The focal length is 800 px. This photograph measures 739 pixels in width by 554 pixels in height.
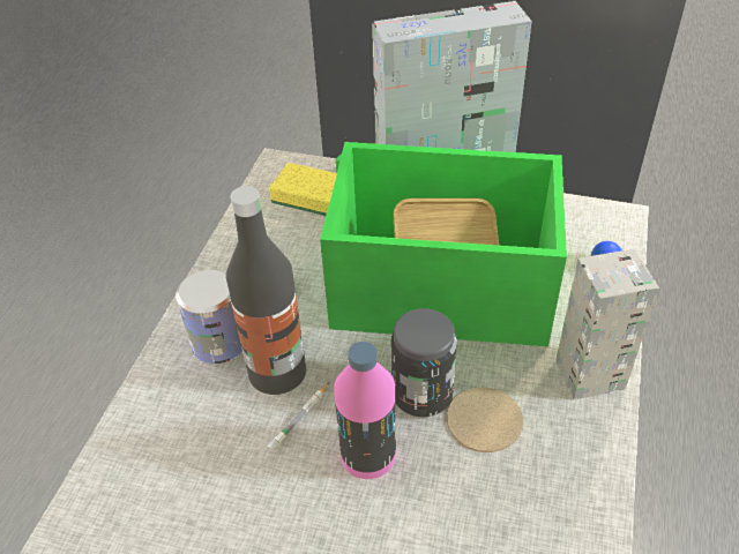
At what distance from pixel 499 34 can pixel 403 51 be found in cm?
13.1

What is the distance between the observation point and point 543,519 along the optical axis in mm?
900

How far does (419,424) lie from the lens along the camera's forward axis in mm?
995

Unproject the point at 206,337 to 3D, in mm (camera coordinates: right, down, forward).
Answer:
(-207, 77, 1028)

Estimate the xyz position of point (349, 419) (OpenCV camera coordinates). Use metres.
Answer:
(-0.022, 0.153, 0.864)

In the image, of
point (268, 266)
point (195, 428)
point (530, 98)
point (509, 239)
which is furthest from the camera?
point (530, 98)

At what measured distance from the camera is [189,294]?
1.010 metres

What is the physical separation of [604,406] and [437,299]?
25.2 centimetres

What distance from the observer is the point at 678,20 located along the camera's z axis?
4.449 ft

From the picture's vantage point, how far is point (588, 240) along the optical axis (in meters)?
1.216

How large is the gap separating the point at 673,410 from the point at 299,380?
4.406ft

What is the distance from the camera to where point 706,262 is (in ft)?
7.884

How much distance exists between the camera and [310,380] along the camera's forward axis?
1049mm

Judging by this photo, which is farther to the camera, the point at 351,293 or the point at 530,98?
the point at 530,98

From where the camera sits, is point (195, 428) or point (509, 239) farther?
point (509, 239)

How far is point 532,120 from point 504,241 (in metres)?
0.469

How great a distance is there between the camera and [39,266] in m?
2.480
